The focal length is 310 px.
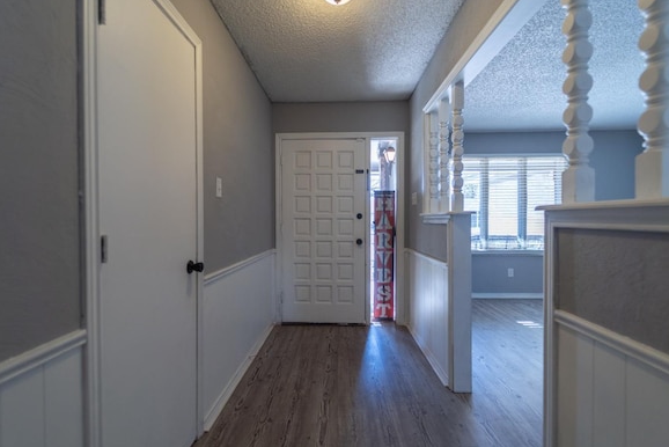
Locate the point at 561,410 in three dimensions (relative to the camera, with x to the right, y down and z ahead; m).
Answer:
(0.79, 0.65, 1.10)

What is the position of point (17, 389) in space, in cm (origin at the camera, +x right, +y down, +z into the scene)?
(-75, 39, 72)

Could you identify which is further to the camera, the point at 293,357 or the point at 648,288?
the point at 293,357

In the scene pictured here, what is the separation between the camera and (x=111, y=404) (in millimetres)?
1025

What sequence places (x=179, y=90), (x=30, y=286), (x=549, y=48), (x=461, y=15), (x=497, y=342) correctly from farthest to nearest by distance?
(x=497, y=342), (x=549, y=48), (x=461, y=15), (x=179, y=90), (x=30, y=286)

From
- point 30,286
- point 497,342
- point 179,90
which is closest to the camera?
point 30,286

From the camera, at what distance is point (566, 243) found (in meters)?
1.08

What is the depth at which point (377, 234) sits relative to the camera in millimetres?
3608

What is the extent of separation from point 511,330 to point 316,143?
9.54ft

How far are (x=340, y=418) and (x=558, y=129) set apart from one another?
15.9ft

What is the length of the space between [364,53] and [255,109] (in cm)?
110

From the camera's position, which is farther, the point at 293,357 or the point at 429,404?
the point at 293,357

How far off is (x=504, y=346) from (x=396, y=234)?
1.45 meters

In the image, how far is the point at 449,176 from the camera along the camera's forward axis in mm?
2462

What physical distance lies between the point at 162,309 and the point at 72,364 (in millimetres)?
451

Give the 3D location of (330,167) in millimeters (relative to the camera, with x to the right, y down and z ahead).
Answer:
(-48, -639, 3467)

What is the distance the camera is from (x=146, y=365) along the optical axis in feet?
4.00

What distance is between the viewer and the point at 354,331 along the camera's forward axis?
324 cm

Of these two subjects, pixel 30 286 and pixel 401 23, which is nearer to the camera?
pixel 30 286

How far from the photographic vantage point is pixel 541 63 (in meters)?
2.59

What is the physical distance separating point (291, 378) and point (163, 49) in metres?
2.17

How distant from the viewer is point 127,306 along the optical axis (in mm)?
1107

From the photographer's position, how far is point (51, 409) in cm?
82
